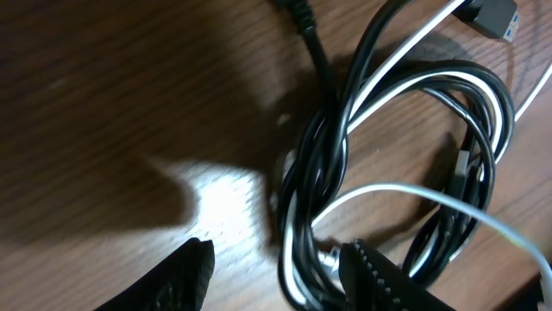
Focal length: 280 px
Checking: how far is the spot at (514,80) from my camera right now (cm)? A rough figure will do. The spot at (514,80) sits about 15 cm away.
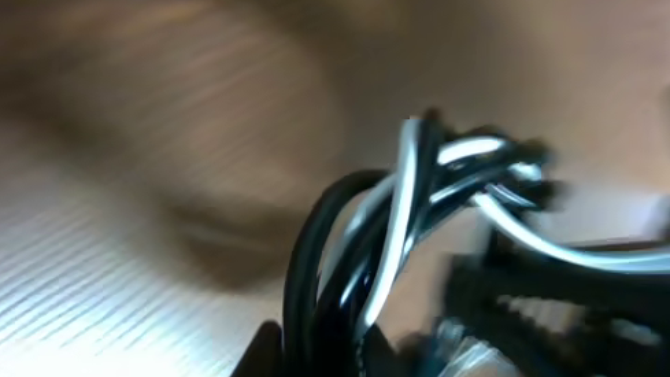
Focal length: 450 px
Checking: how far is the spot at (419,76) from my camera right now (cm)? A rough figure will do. The spot at (419,76) sits about 26 cm away.
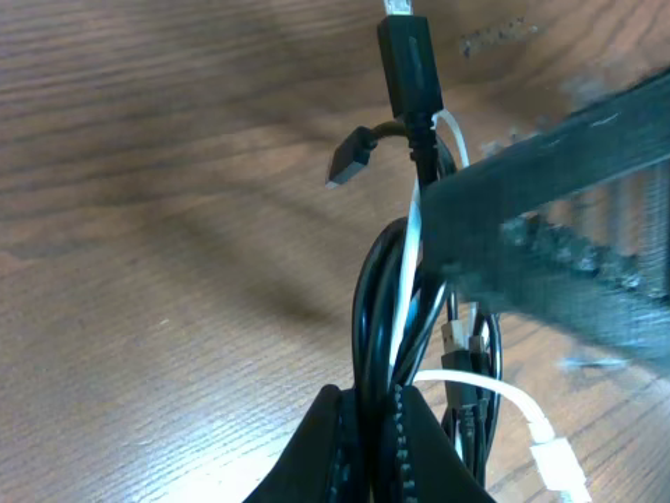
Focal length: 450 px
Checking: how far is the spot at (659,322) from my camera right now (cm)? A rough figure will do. The spot at (659,322) sits about 6 cm away.
